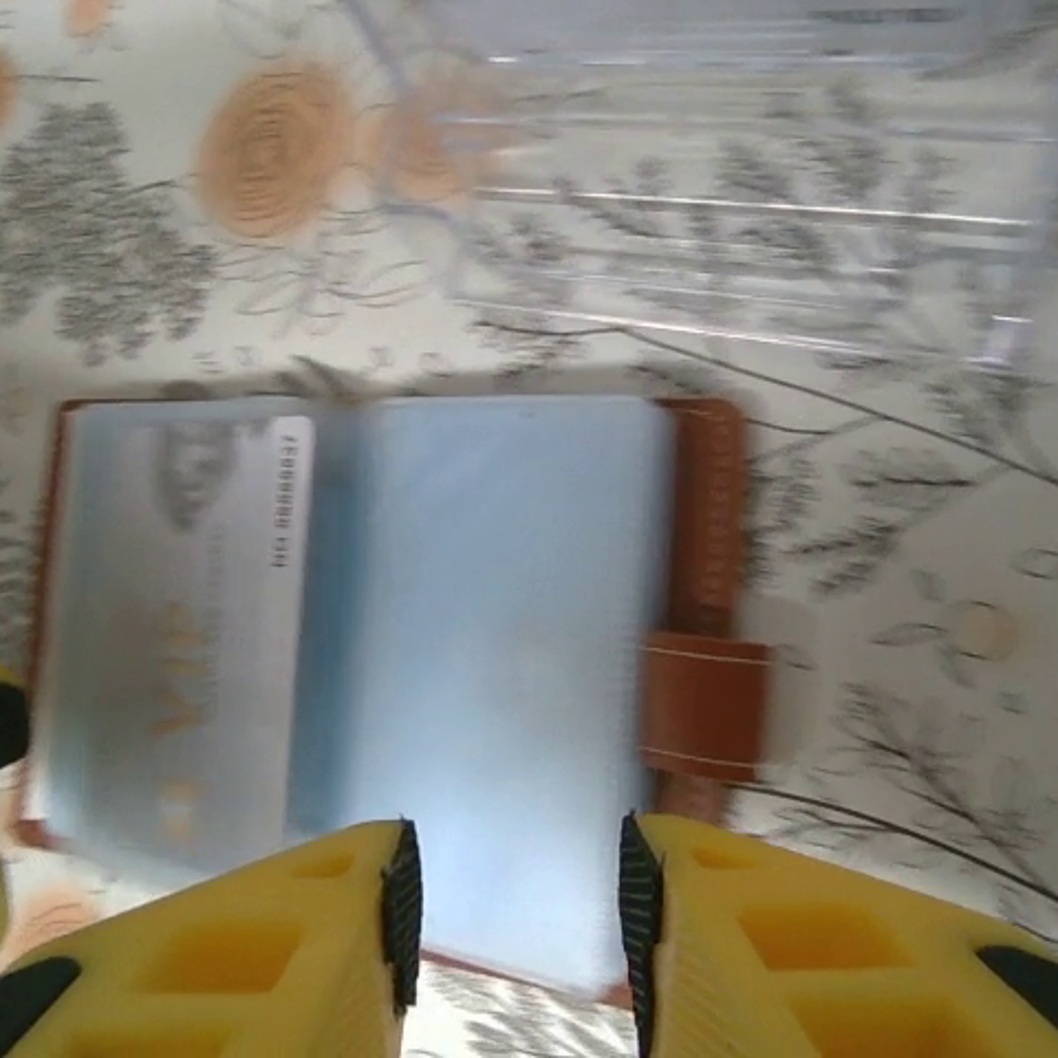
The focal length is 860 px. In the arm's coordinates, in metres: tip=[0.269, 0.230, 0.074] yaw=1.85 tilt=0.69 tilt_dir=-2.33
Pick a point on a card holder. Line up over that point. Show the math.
Card holder: pixel (486, 640)
Going straight down, the gripper lands at: (632, 790)
Gap right in the picture ≈ -0.025 m
Gap up in the picture ≈ 0.024 m
Picture right, in the arm's axes = (cos(yaw), sin(yaw)) = (cos(1.85), sin(1.85)) = (-0.276, 0.961)
Picture up, in the arm's axes = (-sin(yaw), cos(yaw)) = (-0.961, -0.276)
Move = gap right × picture right + gap up × picture up = -0.025 × (-0.276, 0.961) + 0.024 × (-0.961, -0.276) = (-0.016, -0.031) m
Goal = tip + move = (0.269, 0.230) + (-0.016, -0.031) = (0.253, 0.199) m
Length of the move = √((-0.016)² + (-0.031)²) = 0.035 m
Lined up before moving (within 0.02 m)? 0.035 ≥ 0.02, so no
